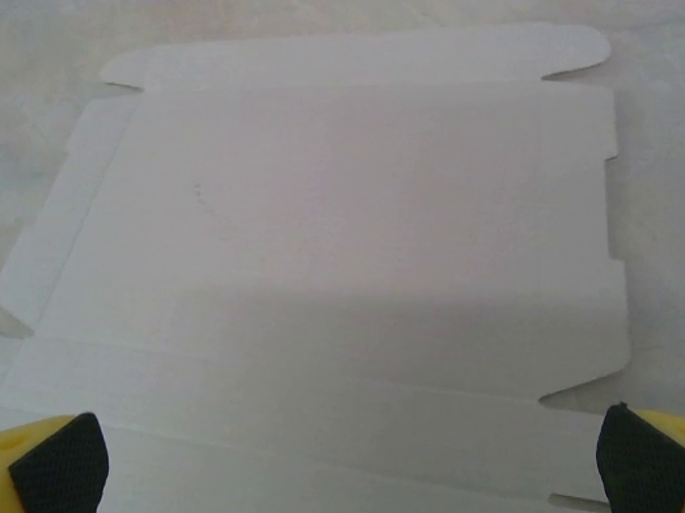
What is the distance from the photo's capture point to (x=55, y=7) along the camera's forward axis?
13.48 inches

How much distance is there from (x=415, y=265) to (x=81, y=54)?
0.827 ft

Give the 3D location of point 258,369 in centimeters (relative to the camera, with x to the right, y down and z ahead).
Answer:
(-2.9, 3.9, 17.8)

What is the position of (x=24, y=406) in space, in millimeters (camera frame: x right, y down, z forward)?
(-117, 55, 189)

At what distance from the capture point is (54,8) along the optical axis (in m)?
0.343

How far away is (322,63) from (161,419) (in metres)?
0.180

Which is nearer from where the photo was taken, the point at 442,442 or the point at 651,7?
the point at 442,442

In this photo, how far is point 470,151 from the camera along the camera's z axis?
0.209 metres

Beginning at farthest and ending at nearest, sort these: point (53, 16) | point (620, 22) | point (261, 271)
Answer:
1. point (53, 16)
2. point (620, 22)
3. point (261, 271)

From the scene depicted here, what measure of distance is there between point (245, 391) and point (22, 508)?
104 millimetres

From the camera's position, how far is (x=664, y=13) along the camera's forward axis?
227 millimetres

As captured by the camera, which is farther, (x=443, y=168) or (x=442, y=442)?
(x=443, y=168)

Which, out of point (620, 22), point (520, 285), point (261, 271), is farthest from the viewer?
point (620, 22)

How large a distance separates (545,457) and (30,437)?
0.129 m

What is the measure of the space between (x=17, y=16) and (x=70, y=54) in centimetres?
8.0

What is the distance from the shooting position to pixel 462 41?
0.801 feet

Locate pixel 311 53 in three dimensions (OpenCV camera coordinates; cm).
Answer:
(-1.6, -10.5, 26.2)

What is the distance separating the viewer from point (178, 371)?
0.184 meters

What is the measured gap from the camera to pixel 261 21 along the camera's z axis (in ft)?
0.938

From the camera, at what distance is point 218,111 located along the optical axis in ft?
0.831

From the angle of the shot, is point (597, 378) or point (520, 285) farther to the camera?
point (520, 285)

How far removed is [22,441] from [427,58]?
0.224 metres

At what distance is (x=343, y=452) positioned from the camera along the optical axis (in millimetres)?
159
